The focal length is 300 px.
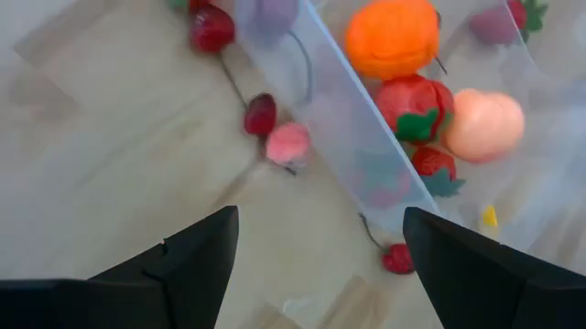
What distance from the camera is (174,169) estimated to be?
0.16m

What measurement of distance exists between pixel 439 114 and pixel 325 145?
0.224 ft

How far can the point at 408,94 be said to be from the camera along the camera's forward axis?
169mm

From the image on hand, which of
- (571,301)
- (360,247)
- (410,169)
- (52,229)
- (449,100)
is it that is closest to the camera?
(571,301)

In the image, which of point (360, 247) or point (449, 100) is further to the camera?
point (360, 247)

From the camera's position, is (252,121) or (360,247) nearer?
(252,121)

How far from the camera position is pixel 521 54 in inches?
10.54

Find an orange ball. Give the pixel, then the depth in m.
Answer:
[394, 37], 0.156 m

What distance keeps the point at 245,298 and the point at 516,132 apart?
0.653 feet

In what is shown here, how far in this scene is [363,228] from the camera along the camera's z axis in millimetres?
204

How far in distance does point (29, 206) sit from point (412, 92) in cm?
20.1

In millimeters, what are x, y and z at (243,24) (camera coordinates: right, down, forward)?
(-30, -82, 169)

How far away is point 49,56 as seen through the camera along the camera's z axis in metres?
0.14

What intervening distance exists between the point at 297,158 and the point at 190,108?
64 millimetres

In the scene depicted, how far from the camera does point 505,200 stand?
26.2 cm

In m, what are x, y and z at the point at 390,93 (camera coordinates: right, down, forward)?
(0.056, -0.044, 0.176)

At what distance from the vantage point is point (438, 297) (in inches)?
3.37

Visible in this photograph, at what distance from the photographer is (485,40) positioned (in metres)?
0.25
